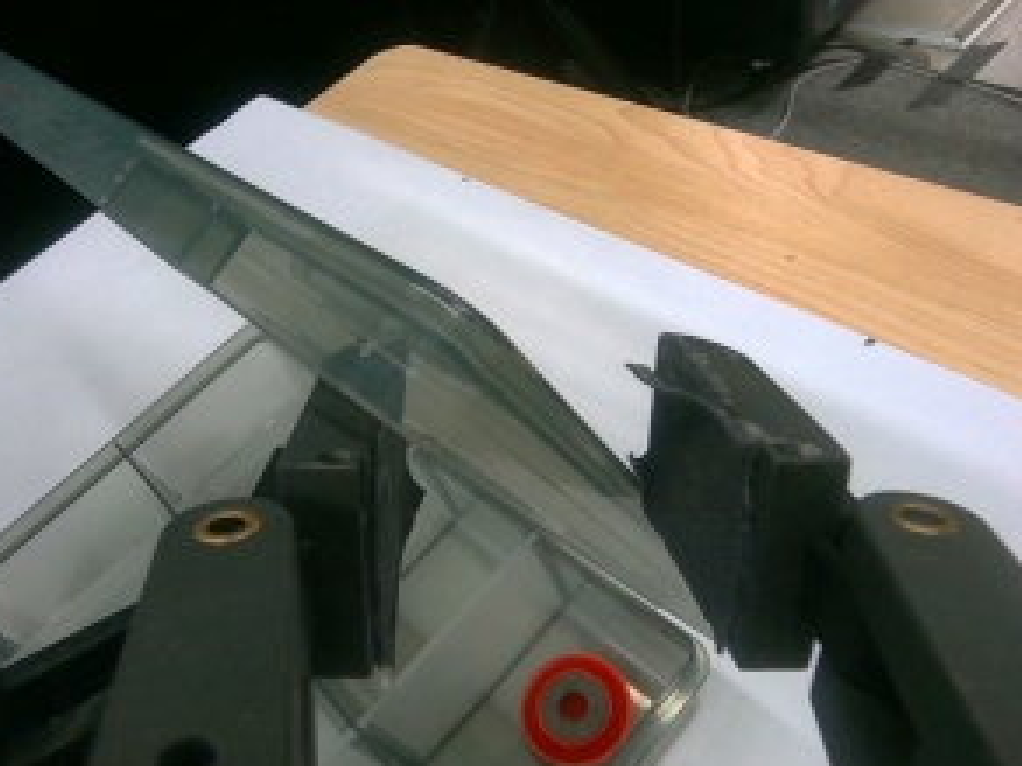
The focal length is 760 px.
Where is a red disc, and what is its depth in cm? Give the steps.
Pixel: (575, 697)
Endpoints: (523, 711), (631, 711)
Size in pixels = 631 - 523 = 108 px
Real size ≈ 2.8 cm
Distance = focal length × real size / size in pixels = 760 × 2.8 / 108 = 19.7 cm
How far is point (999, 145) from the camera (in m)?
1.195
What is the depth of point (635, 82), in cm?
148.8
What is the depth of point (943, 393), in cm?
22.8
